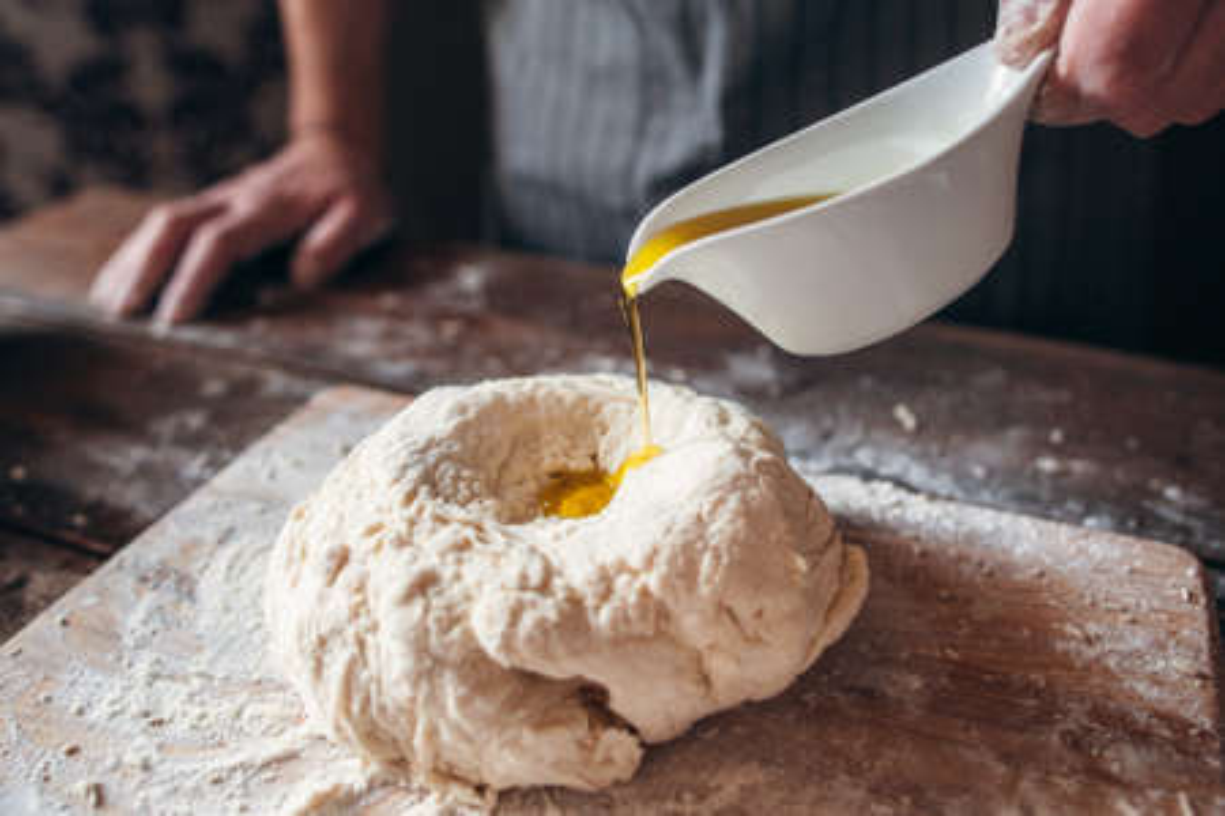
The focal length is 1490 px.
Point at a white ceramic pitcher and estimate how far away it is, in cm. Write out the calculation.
Position in the image: (875, 218)
Opposite edges: (641, 289), (1049, 61)
Size in the image = √((1049 - 641)² + (289 - 61)²) = 467 px
Actual size ≈ 18.5 cm
Distance = focal length × actual size / size in the image = 1490 × 18.5 / 467 = 59.0 cm
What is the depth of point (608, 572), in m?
0.555
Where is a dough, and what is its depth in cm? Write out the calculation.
Position in the image: (553, 599)
Opposite edges: (270, 621), (858, 550)
Size in the image = √((858 - 270)² + (621 - 550)²) = 592 px
Actual size ≈ 22.3 cm
Distance = focal length × actual size / size in the image = 1490 × 22.3 / 592 = 56.1 cm
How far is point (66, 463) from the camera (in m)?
0.760
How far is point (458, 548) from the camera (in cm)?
56.6
